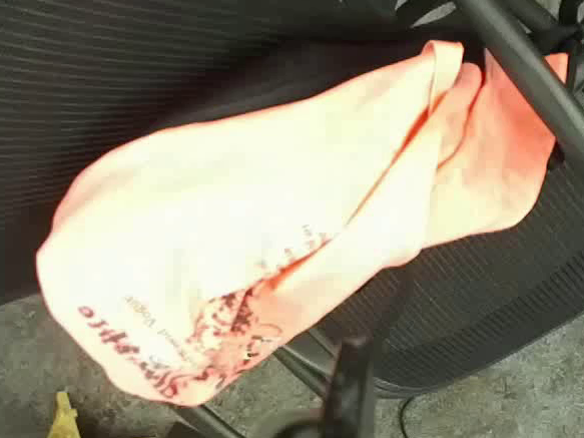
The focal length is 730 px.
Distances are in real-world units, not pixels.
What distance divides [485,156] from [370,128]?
117mm

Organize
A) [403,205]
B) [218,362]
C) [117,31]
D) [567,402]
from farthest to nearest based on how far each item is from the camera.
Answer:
[567,402], [218,362], [403,205], [117,31]

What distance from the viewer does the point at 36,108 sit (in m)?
0.490

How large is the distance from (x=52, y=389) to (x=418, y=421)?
1.094 m

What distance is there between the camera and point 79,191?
0.528m

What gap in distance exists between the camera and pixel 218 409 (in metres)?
1.861

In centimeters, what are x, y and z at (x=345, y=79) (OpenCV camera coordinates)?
(3.7, -9.5, 51.2)

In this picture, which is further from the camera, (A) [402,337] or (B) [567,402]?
(B) [567,402]

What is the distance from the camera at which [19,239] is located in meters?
0.640

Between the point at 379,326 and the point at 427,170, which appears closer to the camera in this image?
the point at 427,170

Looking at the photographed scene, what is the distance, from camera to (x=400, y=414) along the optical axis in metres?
1.592

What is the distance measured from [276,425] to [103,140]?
1.369 m

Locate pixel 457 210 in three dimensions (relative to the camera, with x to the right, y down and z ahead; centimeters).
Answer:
(12.1, -0.6, 52.9)

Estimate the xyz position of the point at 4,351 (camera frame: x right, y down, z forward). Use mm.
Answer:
(-773, 368, 2167)

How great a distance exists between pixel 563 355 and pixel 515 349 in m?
0.509

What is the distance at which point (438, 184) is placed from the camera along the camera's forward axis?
1.669ft

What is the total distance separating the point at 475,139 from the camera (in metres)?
0.545

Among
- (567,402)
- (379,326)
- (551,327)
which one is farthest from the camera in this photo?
(567,402)

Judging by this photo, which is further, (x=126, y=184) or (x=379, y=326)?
(x=379, y=326)

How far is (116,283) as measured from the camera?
52.5 centimetres

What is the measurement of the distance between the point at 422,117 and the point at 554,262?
441mm

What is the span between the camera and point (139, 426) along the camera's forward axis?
83.02 inches

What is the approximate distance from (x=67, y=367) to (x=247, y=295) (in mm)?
1709
